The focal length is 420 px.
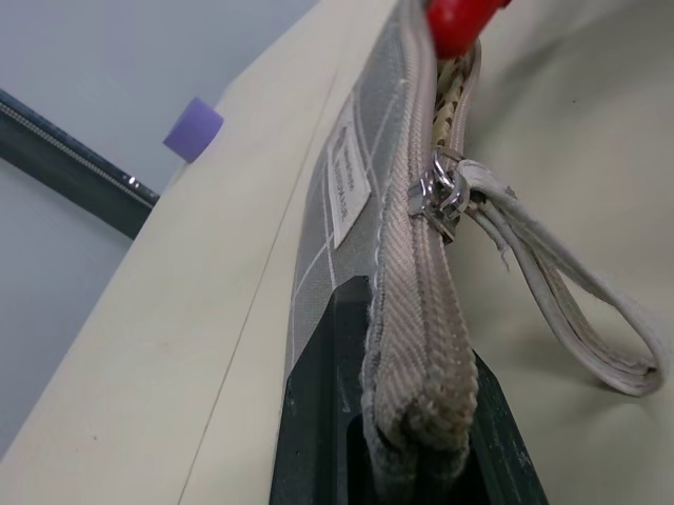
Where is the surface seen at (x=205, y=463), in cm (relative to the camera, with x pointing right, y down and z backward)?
(-6.3, 10.1, -20.0)

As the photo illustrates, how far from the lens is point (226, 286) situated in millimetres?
292

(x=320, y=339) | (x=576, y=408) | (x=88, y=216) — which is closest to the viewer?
(x=320, y=339)

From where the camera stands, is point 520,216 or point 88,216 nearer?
point 520,216

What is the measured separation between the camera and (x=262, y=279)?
26.1 cm

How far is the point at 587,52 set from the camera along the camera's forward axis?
0.543 feet

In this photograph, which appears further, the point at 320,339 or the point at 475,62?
the point at 475,62

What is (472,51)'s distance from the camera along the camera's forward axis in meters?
0.122

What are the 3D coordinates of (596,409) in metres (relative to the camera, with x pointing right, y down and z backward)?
(0.060, 0.036, -0.096)

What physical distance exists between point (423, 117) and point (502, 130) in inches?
3.85

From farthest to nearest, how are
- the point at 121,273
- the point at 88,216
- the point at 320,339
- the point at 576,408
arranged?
the point at 88,216 > the point at 121,273 > the point at 576,408 > the point at 320,339

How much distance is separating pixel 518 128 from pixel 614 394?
0.111 m

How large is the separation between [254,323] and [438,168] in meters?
0.183

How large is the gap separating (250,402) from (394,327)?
0.161 m

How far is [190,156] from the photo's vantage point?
63.1 centimetres

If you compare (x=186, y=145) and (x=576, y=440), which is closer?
(x=576, y=440)

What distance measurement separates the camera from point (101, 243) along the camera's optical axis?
2.708 ft

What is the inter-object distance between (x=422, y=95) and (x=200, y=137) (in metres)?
0.583

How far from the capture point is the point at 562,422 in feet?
0.322

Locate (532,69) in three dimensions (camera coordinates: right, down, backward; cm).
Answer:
(8.7, -8.2, -18.2)

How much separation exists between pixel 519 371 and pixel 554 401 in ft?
0.036

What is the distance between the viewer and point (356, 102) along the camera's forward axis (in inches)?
5.33

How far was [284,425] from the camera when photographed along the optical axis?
63 millimetres
